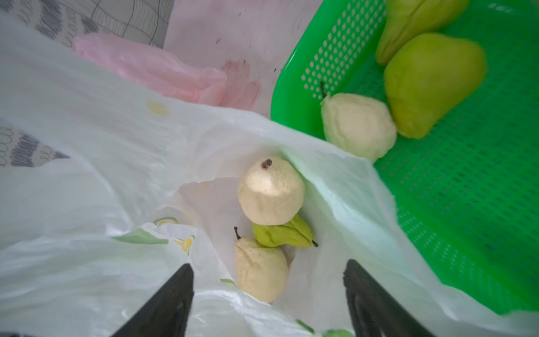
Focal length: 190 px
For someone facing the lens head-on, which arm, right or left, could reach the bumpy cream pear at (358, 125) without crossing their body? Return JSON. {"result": "left"}
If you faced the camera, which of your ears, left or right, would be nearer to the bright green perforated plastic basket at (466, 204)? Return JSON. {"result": "left"}
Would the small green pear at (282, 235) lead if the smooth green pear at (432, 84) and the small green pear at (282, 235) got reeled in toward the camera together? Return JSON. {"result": "no"}
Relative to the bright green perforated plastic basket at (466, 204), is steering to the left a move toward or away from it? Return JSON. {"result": "away from"}
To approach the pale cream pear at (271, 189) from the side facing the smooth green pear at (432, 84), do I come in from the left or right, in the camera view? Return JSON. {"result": "right"}
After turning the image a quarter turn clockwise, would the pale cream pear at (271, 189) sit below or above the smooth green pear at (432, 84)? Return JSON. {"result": "above"}
